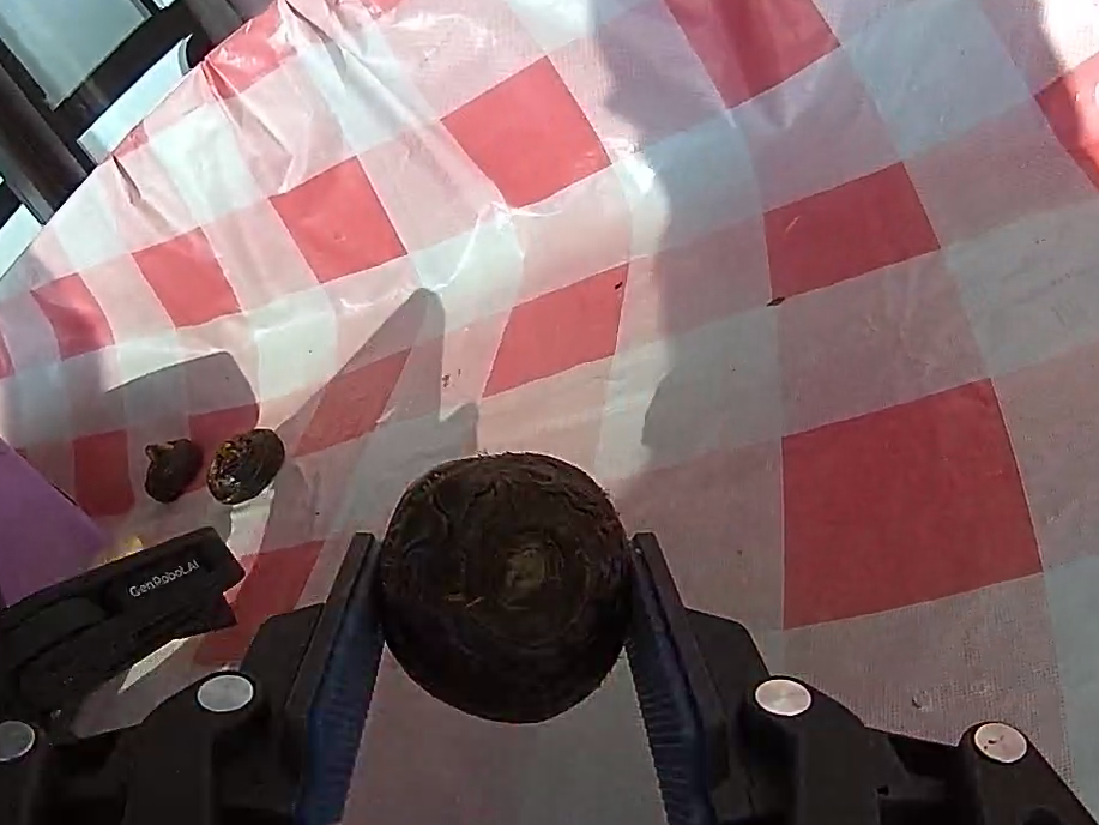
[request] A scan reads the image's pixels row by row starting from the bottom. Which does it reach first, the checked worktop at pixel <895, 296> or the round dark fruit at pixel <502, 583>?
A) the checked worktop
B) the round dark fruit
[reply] B)
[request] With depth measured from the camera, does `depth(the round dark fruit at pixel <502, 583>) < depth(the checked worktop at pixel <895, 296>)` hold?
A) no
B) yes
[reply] B)
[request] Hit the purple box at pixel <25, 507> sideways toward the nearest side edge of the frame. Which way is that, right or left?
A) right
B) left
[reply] B)
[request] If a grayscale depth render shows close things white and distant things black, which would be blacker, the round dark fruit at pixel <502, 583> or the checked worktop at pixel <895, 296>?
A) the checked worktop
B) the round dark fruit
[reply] A)
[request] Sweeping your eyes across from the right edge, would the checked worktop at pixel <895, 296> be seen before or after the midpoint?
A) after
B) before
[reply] B)
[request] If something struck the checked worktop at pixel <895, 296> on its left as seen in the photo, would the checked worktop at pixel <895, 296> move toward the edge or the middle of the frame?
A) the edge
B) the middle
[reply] A)
